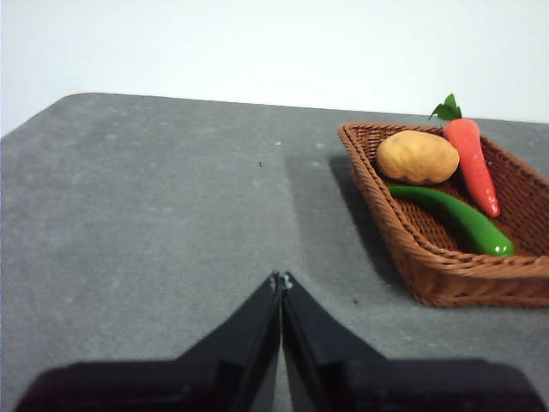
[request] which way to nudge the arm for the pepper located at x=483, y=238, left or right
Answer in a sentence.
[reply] Relative to my fingers, the pepper located at x=483, y=238 is on my right.
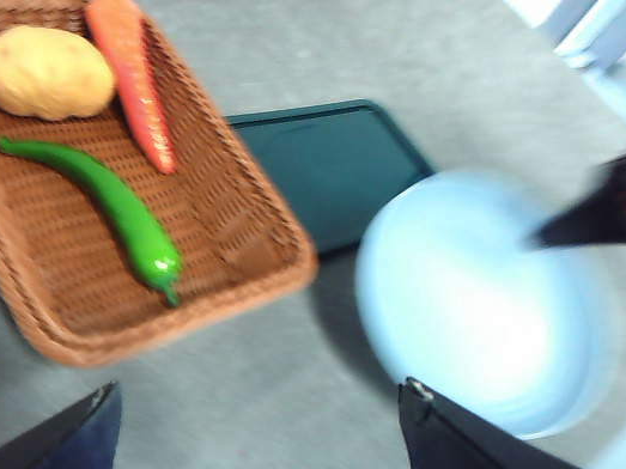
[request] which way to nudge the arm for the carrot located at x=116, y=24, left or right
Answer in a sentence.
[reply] Relative to my fingers, the carrot located at x=116, y=24 is on my left.
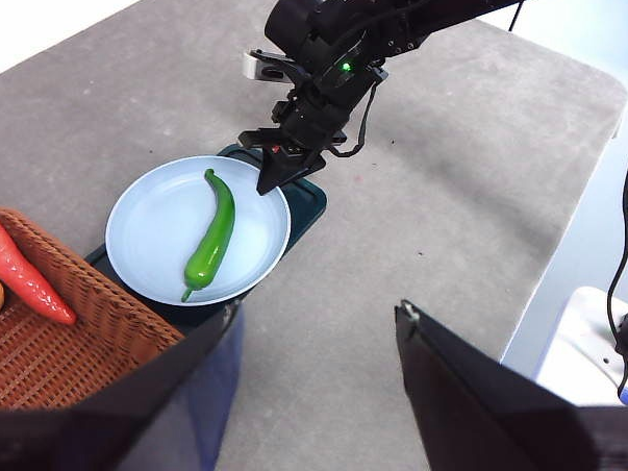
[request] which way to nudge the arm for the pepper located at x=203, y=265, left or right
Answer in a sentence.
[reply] Relative to my fingers, the pepper located at x=203, y=265 is on my left.
